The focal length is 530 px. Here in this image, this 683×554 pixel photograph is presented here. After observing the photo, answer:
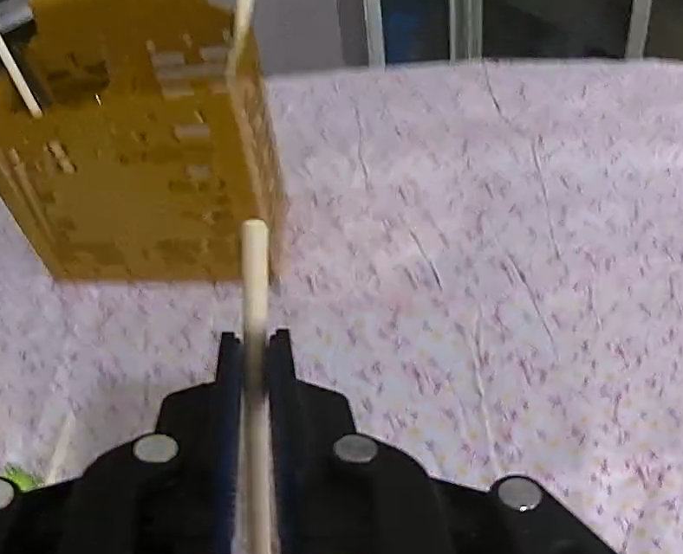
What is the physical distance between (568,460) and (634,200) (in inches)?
7.28

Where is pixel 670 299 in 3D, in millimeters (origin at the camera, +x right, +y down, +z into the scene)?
(193, 20, 268)

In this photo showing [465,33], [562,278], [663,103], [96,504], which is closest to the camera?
[96,504]

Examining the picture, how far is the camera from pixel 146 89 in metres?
0.282

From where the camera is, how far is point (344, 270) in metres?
0.306

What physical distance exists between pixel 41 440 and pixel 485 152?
329 mm

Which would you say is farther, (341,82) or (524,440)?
(341,82)

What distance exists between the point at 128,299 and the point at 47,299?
59 mm

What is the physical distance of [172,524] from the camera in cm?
6.7

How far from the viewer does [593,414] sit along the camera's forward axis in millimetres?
236

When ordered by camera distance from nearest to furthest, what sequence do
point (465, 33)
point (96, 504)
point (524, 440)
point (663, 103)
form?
point (96, 504), point (524, 440), point (663, 103), point (465, 33)

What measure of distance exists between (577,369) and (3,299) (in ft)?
1.135

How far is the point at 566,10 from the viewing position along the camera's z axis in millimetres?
1053

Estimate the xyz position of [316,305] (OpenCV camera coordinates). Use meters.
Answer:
(-0.013, 0.015, 0.292)

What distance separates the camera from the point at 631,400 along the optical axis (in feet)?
0.777

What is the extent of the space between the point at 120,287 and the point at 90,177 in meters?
0.085

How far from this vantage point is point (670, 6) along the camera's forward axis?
794mm

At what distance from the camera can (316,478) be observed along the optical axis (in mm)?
77

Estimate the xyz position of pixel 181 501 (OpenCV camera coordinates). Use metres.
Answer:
(-0.022, 0.033, 0.070)

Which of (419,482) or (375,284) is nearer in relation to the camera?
(419,482)

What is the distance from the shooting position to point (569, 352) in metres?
0.259

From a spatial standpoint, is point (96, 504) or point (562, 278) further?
point (562, 278)

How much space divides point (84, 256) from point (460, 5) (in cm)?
130.3
